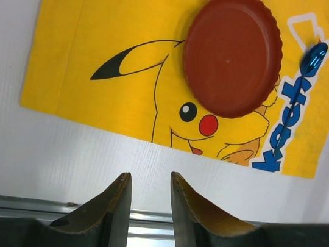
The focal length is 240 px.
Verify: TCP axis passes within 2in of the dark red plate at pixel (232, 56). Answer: No.
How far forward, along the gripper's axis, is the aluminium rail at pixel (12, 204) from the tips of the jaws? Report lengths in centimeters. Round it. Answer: ~6cm.
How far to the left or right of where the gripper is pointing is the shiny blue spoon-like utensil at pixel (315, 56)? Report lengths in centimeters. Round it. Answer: Right 28cm.
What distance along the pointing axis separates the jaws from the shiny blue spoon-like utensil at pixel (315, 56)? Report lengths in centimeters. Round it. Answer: ~30cm.
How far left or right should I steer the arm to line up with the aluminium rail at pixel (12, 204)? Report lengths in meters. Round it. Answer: Left 0.18m.
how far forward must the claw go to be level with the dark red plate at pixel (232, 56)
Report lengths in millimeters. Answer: ~258mm.
